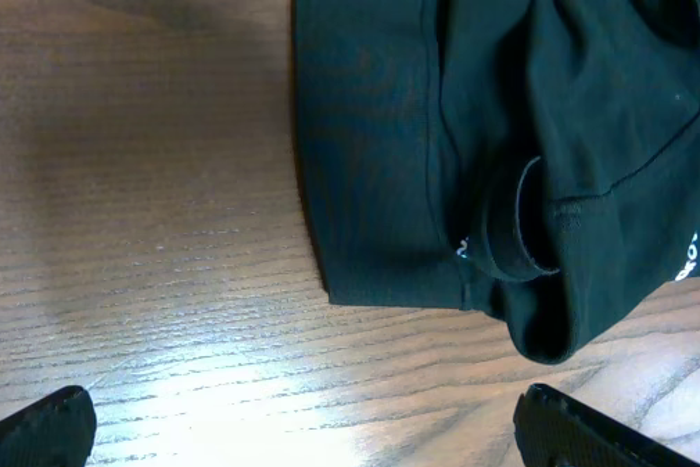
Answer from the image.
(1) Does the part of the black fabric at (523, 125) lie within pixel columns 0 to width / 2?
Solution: no
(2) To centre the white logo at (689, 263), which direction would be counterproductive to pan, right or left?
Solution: left
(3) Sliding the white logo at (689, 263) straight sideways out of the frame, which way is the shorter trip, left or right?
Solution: right
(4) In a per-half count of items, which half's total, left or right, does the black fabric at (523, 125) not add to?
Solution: left
